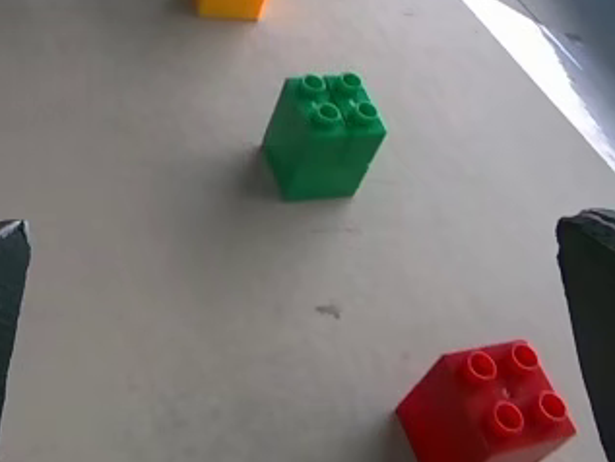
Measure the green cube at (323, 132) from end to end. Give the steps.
Real span: about 4.5 cm
Endpoints: (323, 76), (323, 197)
Apparent span = 197 - 76 = 121 px
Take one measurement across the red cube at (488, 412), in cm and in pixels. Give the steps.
Real span: about 4.6 cm
Endpoints: (411, 446), (552, 386)
Apparent span = sqrt((552 - 411)^2 + (446 - 386)^2) = 153 px
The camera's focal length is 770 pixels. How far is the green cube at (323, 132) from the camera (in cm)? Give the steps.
Distance = focal length * real span / apparent span = 770 * 4.5 / 121 = 28.6 cm
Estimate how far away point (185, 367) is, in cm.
23.5
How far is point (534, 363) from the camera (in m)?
0.21
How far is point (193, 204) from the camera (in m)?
0.28
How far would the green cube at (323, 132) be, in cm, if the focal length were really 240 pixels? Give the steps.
Distance = focal length * real span / apparent span = 240 * 4.5 / 121 = 8.9 cm
